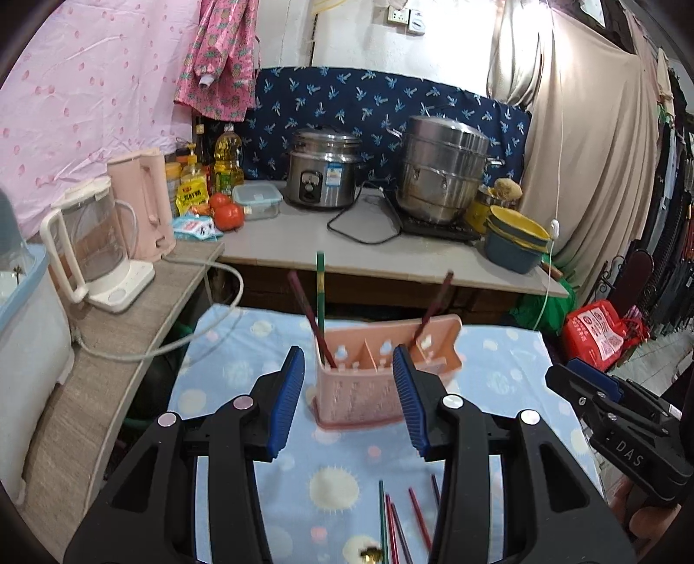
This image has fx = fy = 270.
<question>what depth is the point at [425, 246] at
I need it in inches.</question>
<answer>Maybe 29.9 in.</answer>
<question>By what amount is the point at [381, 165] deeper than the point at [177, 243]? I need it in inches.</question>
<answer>Approximately 20.2 in.</answer>
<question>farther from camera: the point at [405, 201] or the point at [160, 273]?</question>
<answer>It would be the point at [405, 201].</answer>
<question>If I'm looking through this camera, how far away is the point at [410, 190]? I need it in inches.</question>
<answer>I'd say 30.5 in.</answer>
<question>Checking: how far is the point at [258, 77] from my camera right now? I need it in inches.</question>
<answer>Approximately 31.4 in.</answer>
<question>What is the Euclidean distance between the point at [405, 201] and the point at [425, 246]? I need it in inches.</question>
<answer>6.6 in</answer>
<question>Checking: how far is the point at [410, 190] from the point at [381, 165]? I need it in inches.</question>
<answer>Approximately 14.6 in.</answer>
